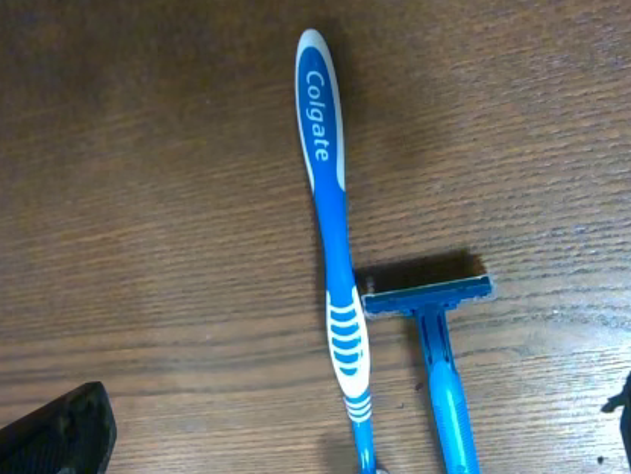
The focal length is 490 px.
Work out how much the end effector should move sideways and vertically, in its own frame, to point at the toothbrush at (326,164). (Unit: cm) Go 0.7 cm left and 2.7 cm up.
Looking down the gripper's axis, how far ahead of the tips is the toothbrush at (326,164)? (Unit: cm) 7.1 cm along the approach axis.
